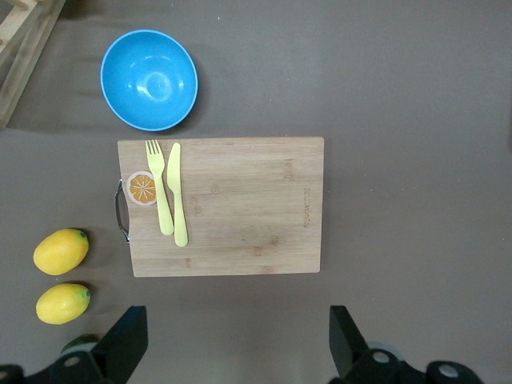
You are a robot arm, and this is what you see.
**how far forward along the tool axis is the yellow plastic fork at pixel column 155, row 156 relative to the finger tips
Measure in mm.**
332 mm

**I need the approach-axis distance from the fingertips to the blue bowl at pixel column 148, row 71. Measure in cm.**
31.6 cm

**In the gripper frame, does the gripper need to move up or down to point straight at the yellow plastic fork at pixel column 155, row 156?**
Up

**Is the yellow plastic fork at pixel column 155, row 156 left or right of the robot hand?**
Left

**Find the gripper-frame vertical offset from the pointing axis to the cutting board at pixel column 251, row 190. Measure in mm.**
41 mm up

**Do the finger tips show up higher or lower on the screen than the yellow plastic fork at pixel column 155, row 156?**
Lower

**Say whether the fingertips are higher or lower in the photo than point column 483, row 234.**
Lower

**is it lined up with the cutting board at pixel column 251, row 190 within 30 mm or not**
Nope

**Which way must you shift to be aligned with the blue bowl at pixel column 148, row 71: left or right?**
Left

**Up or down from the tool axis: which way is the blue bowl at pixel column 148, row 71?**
Up

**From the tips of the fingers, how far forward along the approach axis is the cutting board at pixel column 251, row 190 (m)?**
0.351 m

